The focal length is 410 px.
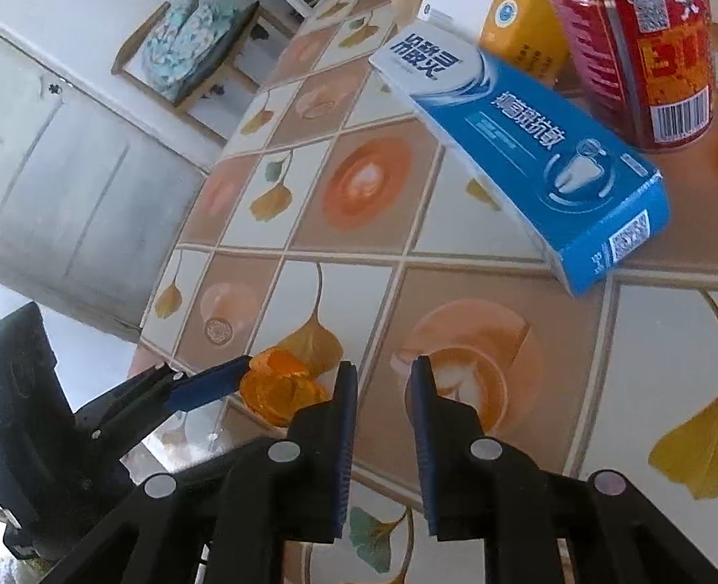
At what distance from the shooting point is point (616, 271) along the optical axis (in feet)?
0.42

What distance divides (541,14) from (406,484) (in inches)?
8.60

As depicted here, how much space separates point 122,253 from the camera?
161.3 centimetres

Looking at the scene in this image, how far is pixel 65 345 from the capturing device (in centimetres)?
128.5

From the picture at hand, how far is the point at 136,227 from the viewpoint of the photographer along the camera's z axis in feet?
5.40

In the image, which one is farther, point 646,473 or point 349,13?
point 349,13

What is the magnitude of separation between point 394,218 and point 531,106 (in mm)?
95

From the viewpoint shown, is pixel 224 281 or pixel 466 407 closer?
pixel 466 407

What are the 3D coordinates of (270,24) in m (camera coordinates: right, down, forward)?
(-0.355, -1.015, 1.297)

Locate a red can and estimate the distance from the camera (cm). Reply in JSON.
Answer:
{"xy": [636, 36], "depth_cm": 8.7}

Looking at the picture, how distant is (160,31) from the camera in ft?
3.92

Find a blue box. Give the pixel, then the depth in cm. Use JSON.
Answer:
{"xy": [524, 155], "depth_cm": 13.3}

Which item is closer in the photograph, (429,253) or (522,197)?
(522,197)

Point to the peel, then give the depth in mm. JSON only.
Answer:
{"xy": [278, 387], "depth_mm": 193}

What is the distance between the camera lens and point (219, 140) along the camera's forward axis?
1.51 meters

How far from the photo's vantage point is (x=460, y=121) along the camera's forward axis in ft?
0.53

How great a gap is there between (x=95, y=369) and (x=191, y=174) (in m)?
1.00

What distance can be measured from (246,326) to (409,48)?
204 mm

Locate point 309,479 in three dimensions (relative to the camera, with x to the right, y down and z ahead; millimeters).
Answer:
(-10, 38, 77)

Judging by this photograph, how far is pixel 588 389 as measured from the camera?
0.394ft
